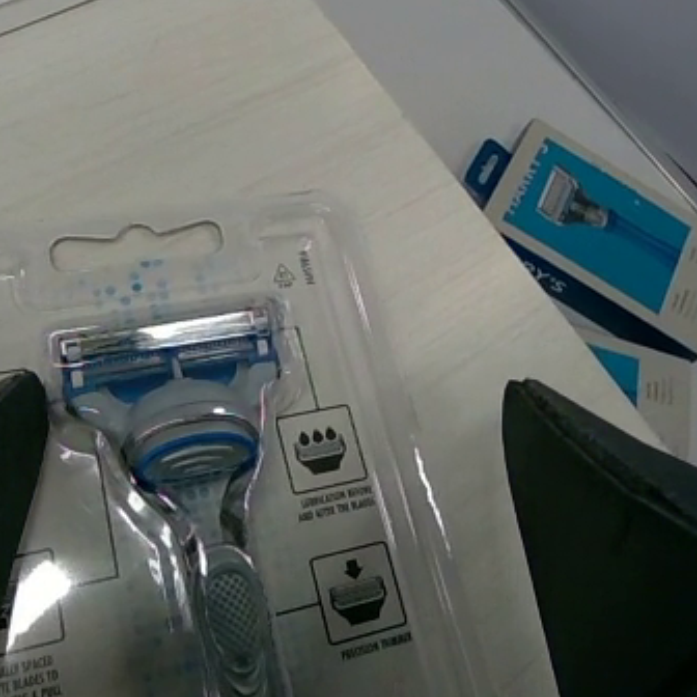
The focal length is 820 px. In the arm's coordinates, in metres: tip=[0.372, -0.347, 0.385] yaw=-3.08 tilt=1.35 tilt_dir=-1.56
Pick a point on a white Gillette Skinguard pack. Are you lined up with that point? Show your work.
White Gillette Skinguard pack: at (229, 615)
Spot straight below the gripper: (266, 410)
Error right in the picture ≈ -0.005 m
Error up in the picture ≈ -0.038 m
Picture right, in the arm's axes = (cos(yaw), sin(yaw)) = (cos(-3.08), sin(-3.08)) = (-0.998, -0.062)
Picture up, in the arm's axes = (-sin(yaw), cos(yaw)) = (0.062, -0.998)
Move = error right × picture right + error up × picture up = -0.005 × (-0.998, -0.062) + (-0.038) × (0.062, -0.998) = (0.003, 0.038) m
New position = tip + move = (0.372, -0.347) + (0.003, 0.038) = (0.375, -0.309) m
Length of the move = √(0.003² + 0.038²) = 0.038 m
Lined up (within 0.02 m)? 0.038 ≥ 0.02, so no
